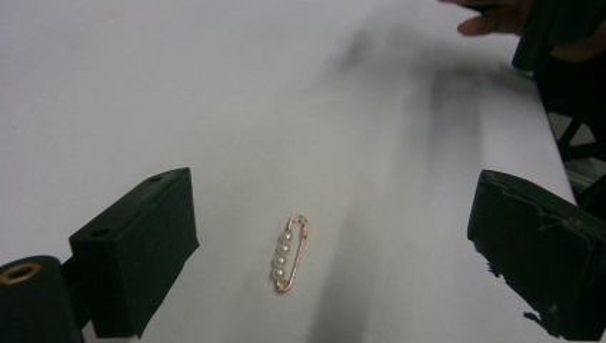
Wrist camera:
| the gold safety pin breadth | 1.2 centimetres. |
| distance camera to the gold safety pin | 15.6 centimetres. |
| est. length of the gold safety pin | 3.9 centimetres. |
